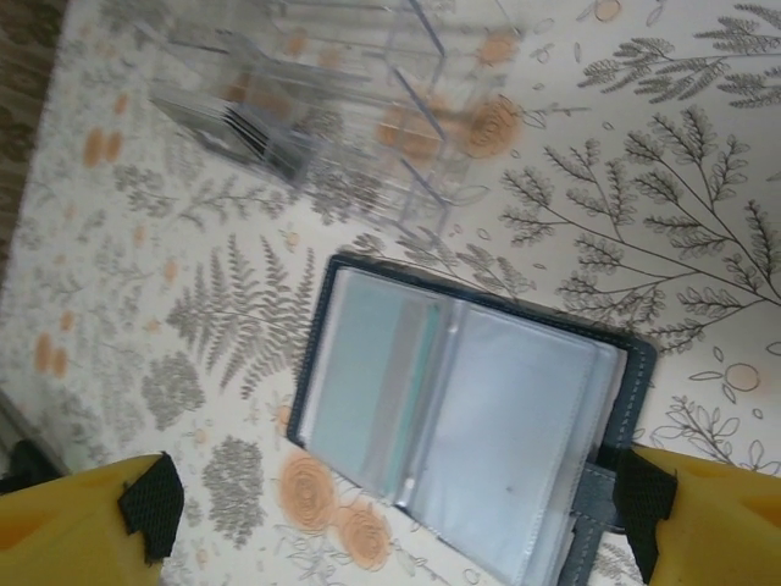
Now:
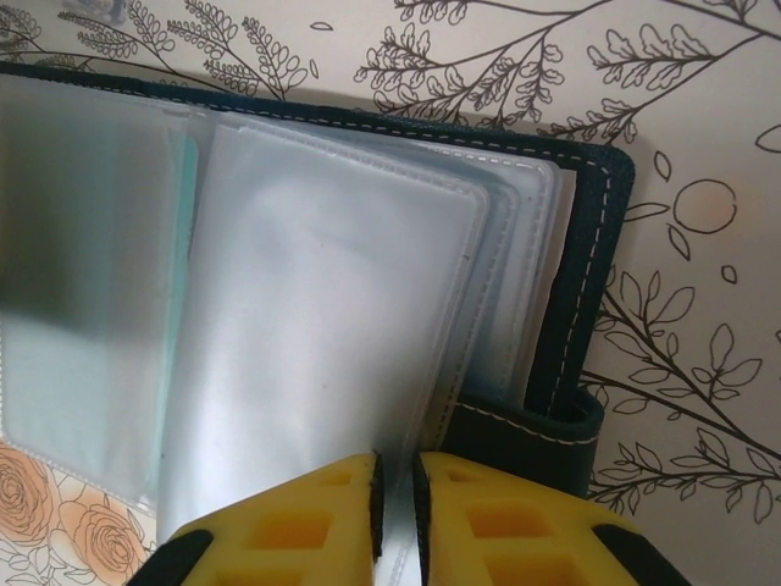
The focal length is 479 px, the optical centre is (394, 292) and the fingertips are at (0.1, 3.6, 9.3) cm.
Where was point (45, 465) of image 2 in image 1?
[334, 481]
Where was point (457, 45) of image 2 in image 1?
[610, 284]
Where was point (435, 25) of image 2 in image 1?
[599, 273]
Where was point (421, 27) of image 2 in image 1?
[592, 273]
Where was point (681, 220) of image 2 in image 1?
[730, 382]
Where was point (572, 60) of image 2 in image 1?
[669, 298]
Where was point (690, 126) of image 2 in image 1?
[731, 336]
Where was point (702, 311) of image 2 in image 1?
[744, 432]
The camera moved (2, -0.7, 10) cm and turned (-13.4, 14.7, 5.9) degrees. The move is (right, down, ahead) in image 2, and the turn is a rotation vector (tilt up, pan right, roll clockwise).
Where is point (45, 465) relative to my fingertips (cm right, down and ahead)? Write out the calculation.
In image 1: (334, 481)
Lens distortion: small
With the camera's turn undone = (334, 481) rotated by (13.4, -14.7, -5.9) degrees = (225, 379)
Shift in x = 225 - 45 = 180 px
Pixels from centre = 225 - 394 = -169 px
Depth = (focal length × move right - pixels from centre × move ahead) / shift = (479 × 2 - (-169) × 10) / 180 = (958 - (-1690)) / 180 = 2648 / 180 = 14.7 cm
Right of the camera ≈ -10.9 cm
Down from the camera ≈ 5.4 cm
From the fingertips = (right, down, depth) - fingertips = (-10.9, 5.4, 14.7) - (0.1, 3.6, 9.3) = (-11.0, 1.8, 5.4) cm
If I closed now, would that point be between the fingertips? no
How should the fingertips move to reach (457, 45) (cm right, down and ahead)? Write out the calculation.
In image 1: (610, 284)
Lens distortion: small
With the camera's turn undone = (610, 284) rotated by (13.4, -14.7, -5.9) degrees = (472, 159)
Shift in y = 159 - 45 = 114 px
Pixels from centre = 159 - 292 = -133 px
Depth = (focal length × move down - pixels from centre × move ahead) / shift = (479 × (-0.7) - (-133) × 10) / 114 = (-335.3 - (-1330)) / 114 = 994.7 / 114 = 8.7 cm
Right of the camera = (x - centre x) × depth / focal length = (457 - 394) × 8.7 / 479 = 1.1 cm
Down from the camera = (y - centre y) × depth / focal length = (45 - 292) × 8.7 / 479 = -4.5 cm
From the fingertips = (right, down, depth) - fingertips = (1.1, -4.5, 8.7) - (0.1, 3.6, 9.3) = (1.0, -8.1, -0.6) cm
If I closed now, would that point be between the fingertips? no
